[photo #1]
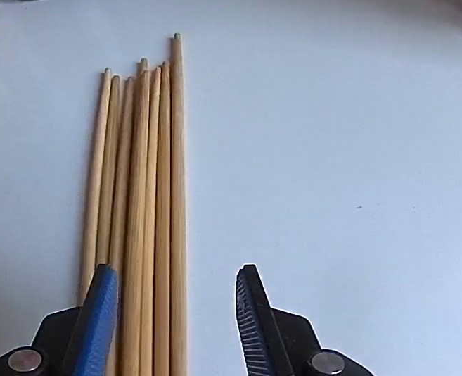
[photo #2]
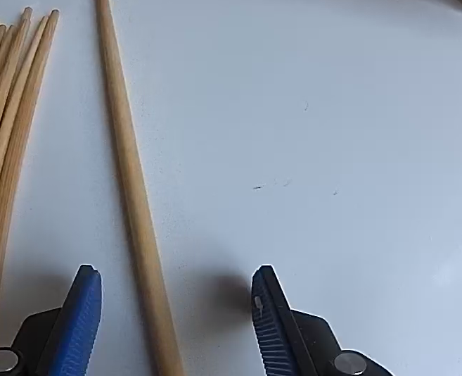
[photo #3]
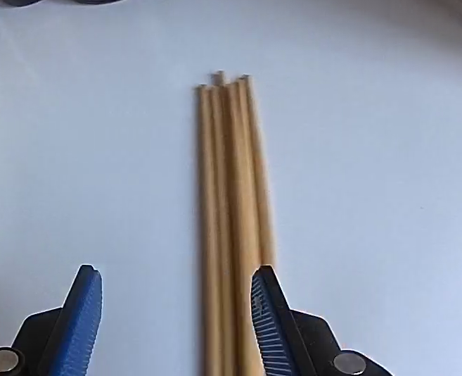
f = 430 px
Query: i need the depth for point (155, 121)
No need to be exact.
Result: 0.27 m
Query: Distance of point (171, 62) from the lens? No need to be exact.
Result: 0.30 m
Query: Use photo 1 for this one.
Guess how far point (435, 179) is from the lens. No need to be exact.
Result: 0.20 m
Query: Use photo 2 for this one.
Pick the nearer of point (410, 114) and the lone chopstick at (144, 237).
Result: the lone chopstick at (144, 237)
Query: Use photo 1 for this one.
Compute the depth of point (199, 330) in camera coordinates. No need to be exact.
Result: 0.18 m
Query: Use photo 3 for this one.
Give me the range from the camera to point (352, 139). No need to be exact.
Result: 0.25 m
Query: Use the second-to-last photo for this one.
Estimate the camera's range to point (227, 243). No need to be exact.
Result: 0.14 m
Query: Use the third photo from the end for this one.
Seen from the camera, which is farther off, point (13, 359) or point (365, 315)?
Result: point (365, 315)
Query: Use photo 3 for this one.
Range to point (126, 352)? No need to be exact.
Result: 0.20 m
